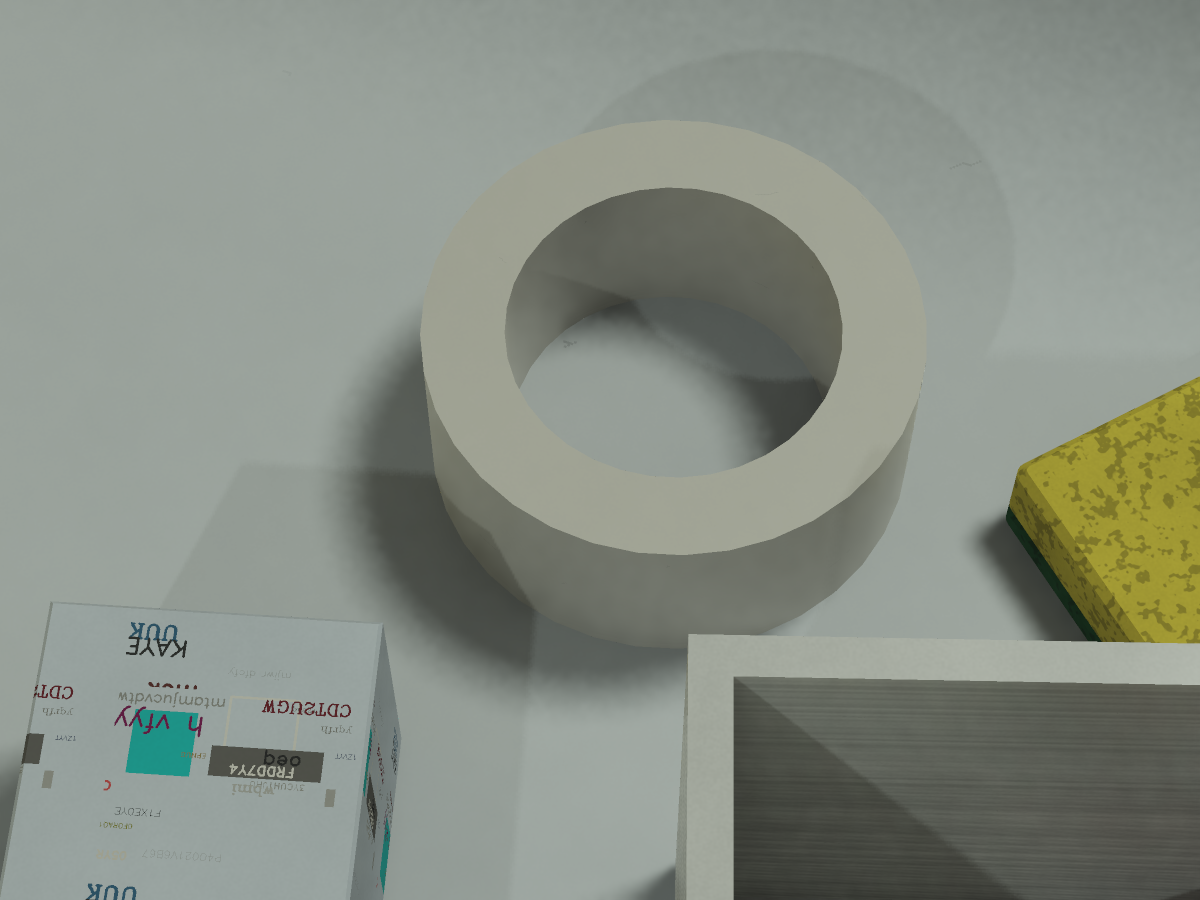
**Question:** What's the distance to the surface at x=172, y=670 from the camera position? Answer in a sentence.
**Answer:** In this image, the depth of the surface at x=172, y=670 is roughly 59.7 centimeters.

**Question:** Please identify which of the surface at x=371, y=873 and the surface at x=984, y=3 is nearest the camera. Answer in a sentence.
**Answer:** The surface at x=371, y=873 and the surface at x=984, y=3 differ in depth, and the closer of them is the surface at x=371, y=873.

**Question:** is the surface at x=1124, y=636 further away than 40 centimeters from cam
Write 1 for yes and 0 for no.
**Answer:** 1

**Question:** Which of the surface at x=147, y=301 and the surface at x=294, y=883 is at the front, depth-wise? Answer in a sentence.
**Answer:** Between the surface at x=147, y=301 and the surface at x=294, y=883, the lens is nearest to the surface at x=294, y=883.

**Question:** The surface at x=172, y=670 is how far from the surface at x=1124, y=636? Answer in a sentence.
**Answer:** The vector from the surface at x=1124, y=636 to the surface at x=172, y=670 has a length of 21.0 centimeters.

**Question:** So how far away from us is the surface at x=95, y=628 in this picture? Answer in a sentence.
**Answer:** Along the camera's viewing axis, the surface at x=95, y=628 is 60.1 centimeters out.

